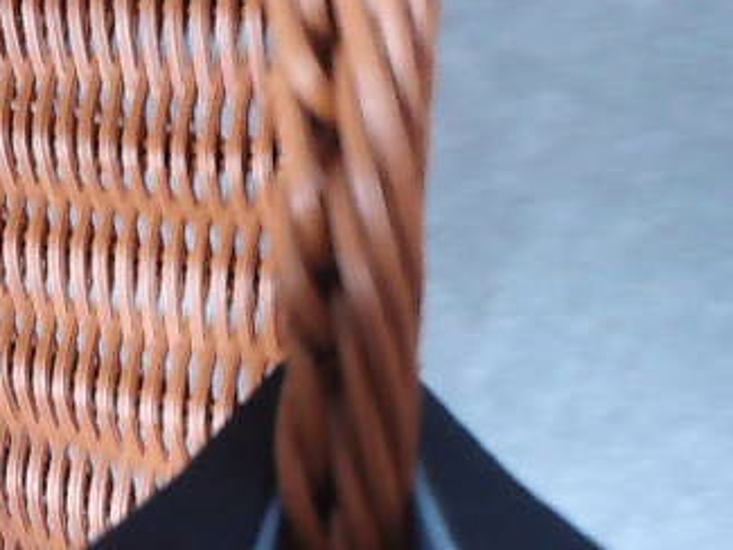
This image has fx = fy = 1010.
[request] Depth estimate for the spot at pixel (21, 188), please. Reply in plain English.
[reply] I'd estimate 7.7in.
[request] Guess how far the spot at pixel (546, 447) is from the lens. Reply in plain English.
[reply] Roughly 13.7in.
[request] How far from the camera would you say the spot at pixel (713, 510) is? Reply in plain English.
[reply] I'd estimate 13.2in.
